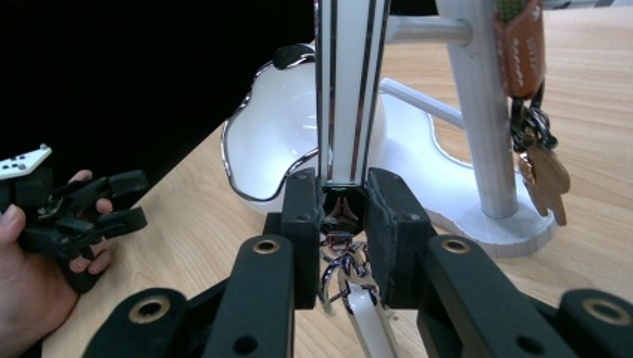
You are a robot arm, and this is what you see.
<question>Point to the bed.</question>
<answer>The camera can't see the bed from here.</answer>
<question>How far back from the lens is the surface at 626,251?</question>
<answer>164 mm</answer>
<question>Length of the straight line joining the brown key fob near 539,169 and the surface at 196,130?</question>
<answer>523 mm</answer>
<question>Point to a white stand.</question>
<answer>478,112</answer>
<question>Depth of the surface at 269,206 from the viewer?</question>
<answer>216 mm</answer>
